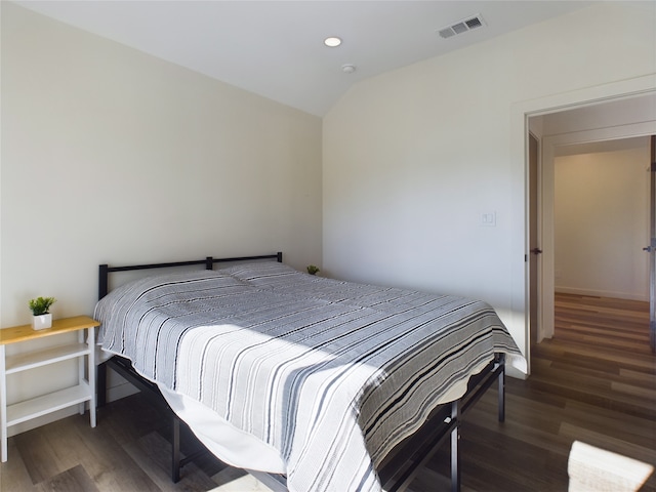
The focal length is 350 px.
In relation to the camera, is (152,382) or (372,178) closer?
(152,382)

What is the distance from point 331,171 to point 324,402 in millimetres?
3259

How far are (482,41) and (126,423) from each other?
380 centimetres

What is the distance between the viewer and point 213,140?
3021 mm

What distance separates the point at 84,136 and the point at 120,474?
202 centimetres

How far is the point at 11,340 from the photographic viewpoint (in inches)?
71.5

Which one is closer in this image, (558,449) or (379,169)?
(558,449)

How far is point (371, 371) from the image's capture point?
1170mm

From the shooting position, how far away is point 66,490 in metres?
1.60

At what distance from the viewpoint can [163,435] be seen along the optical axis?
6.73ft

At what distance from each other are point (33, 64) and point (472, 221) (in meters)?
3.26

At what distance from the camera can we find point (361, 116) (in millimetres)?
3717

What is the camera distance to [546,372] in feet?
9.38

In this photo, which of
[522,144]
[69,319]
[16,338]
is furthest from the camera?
[522,144]

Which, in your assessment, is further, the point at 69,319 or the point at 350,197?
the point at 350,197

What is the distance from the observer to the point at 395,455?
125cm

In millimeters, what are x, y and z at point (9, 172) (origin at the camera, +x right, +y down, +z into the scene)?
(-1839, -423, 2014)

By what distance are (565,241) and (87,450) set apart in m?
6.89

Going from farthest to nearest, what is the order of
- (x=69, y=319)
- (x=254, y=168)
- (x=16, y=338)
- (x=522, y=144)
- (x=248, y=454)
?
(x=254, y=168)
(x=522, y=144)
(x=69, y=319)
(x=16, y=338)
(x=248, y=454)

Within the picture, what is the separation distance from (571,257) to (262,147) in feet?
18.3

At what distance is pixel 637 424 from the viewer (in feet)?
6.88

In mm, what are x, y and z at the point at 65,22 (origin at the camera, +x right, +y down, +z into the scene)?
(-1666, -1419, 2209)

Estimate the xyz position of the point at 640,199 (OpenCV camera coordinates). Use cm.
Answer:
(473, -71, 529)
